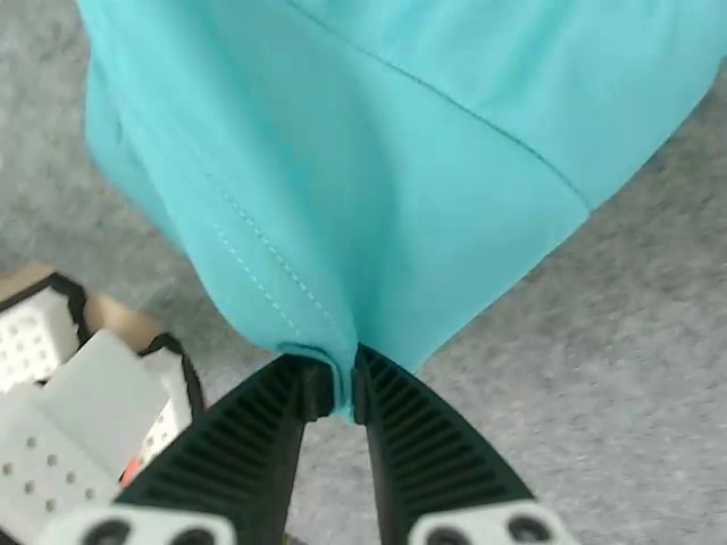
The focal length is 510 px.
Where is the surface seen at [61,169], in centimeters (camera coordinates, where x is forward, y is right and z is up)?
(20.1, -12.2, 4.0)

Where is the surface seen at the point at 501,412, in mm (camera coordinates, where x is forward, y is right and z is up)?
(238, 59, -65)

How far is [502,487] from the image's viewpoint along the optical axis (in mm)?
84

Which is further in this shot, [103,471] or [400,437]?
[103,471]

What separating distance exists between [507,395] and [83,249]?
0.20 meters

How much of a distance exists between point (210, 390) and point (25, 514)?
10.2 centimetres

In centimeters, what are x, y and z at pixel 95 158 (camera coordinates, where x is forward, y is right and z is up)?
(19.6, -10.6, 4.4)

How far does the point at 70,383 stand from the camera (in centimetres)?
17.5

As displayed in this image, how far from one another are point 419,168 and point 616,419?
0.15m

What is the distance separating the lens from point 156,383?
20.8 centimetres

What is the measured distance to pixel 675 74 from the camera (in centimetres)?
15.4

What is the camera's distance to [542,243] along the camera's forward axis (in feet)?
0.58

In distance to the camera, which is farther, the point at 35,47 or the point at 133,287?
the point at 133,287

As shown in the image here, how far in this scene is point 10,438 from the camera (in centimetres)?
15.0

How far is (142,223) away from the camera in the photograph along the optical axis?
0.21 meters

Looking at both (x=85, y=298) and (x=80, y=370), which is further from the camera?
(x=85, y=298)

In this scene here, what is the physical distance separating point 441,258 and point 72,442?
13.6 centimetres

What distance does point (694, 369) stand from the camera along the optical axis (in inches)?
8.56

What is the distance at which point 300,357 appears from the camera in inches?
5.02

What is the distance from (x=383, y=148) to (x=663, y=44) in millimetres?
88

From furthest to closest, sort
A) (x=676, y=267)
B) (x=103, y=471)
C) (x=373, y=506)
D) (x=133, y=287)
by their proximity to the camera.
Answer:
1. (x=373, y=506)
2. (x=133, y=287)
3. (x=676, y=267)
4. (x=103, y=471)

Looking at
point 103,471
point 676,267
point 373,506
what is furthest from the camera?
point 373,506

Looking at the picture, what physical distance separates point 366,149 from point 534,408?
0.14 metres
